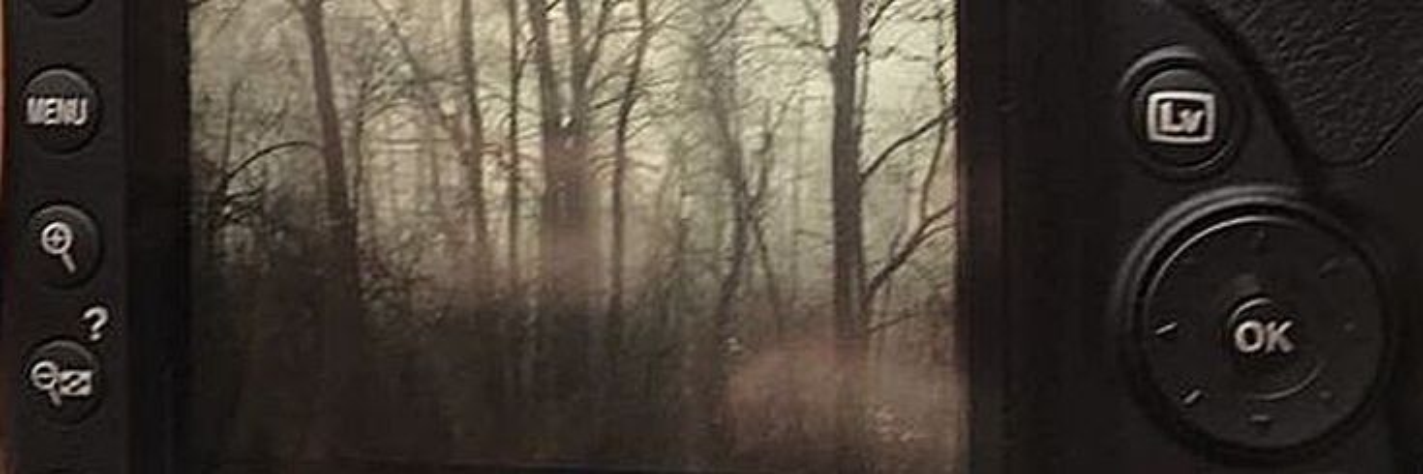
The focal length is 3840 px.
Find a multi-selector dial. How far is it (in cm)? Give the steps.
Location: (1257, 325)
Endpoints: (1129, 293), (1383, 356)
Apparent size = √((1383 - 1129)² + (356 - 293)²) = 262 px
Physical size ≈ 2.1 cm
Distance = focal length × physical size / apparent size = 3840 × 2.1 / 262 = 30.8 cm
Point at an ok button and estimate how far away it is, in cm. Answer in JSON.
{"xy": [1271, 349], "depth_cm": 30.2}
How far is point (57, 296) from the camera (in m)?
0.333
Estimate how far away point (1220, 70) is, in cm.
30.4
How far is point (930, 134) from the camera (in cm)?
31.1
